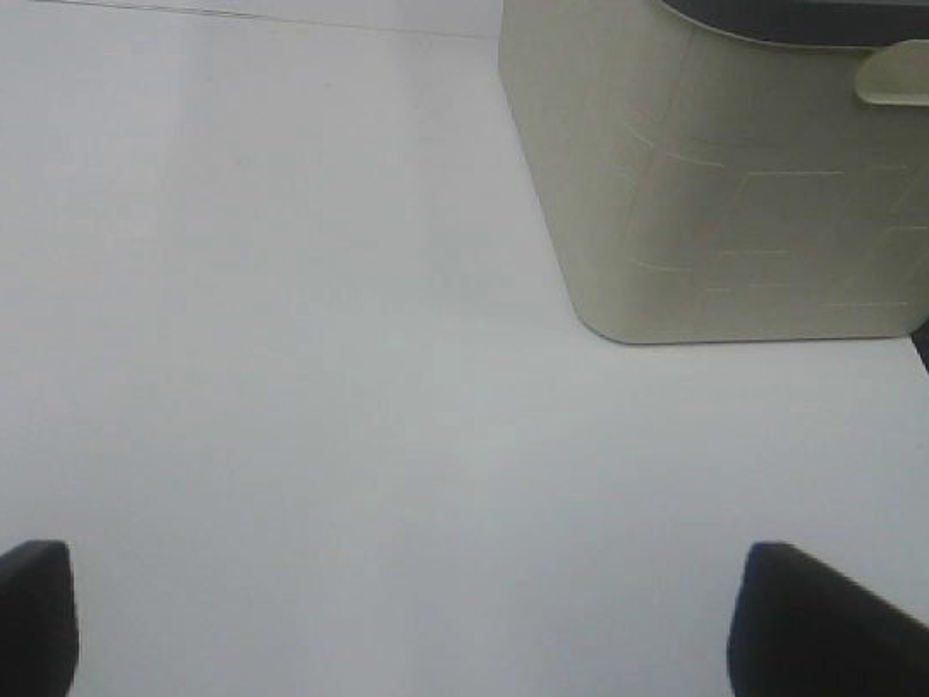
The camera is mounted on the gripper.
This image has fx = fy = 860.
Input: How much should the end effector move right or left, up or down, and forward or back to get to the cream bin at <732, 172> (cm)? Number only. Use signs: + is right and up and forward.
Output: 14.6, 2.4, 27.6
